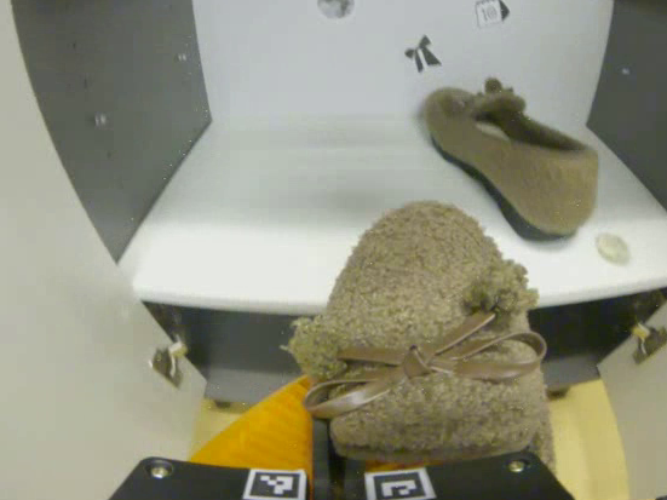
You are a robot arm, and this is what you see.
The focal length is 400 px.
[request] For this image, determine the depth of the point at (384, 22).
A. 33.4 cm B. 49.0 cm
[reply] A. 33.4 cm
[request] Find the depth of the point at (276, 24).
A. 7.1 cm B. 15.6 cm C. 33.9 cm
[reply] C. 33.9 cm
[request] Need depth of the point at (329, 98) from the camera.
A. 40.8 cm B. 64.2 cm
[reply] A. 40.8 cm
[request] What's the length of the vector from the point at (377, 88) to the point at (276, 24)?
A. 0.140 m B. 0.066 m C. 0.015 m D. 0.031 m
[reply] A. 0.140 m
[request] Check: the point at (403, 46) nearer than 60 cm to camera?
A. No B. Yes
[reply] B. Yes
